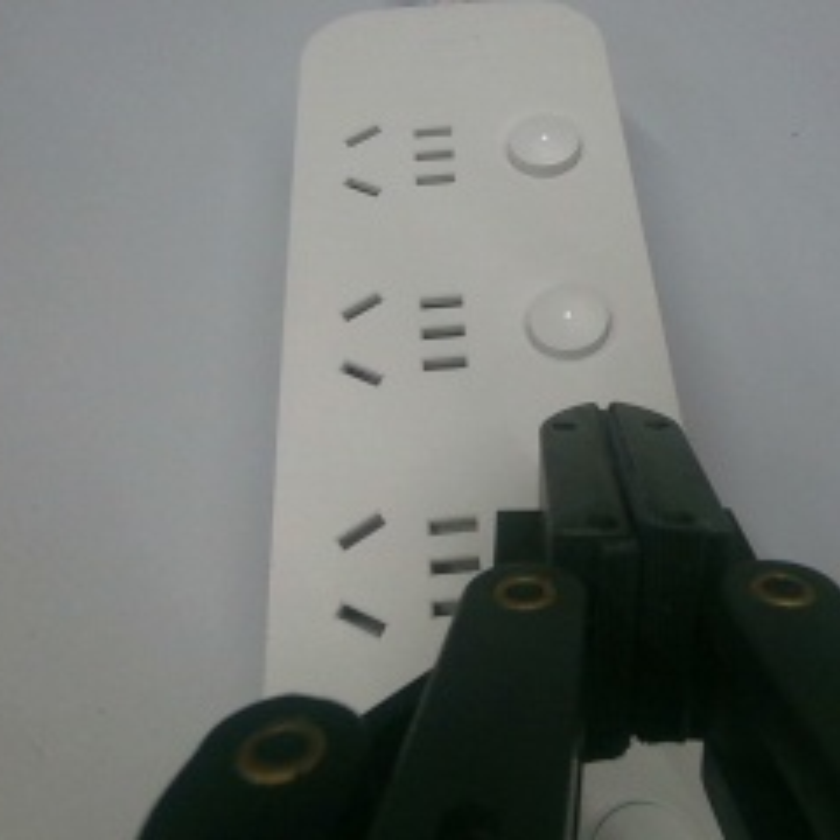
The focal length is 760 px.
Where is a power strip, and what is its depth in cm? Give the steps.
Position in the image: (474, 313)
Edges: (286, 346), (671, 369)
Span in pixels = √((671 − 286)² + (369 − 346)²) = 386 px
Actual span ≈ 6.7 cm
Distance = focal length × actual span / span in pixels = 760 × 6.7 / 386 = 13.2 cm
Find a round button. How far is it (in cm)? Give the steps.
Position in the image: (544, 145)
Edges: (509, 147), (579, 147)
Span in pixels = 579 − 509 = 70 px
Actual span ≈ 1.4 cm
Distance = focal length × actual span / span in pixels = 760 × 1.4 / 70 = 15.2 cm
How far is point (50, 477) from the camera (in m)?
0.156
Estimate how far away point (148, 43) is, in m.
0.214
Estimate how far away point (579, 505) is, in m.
0.078
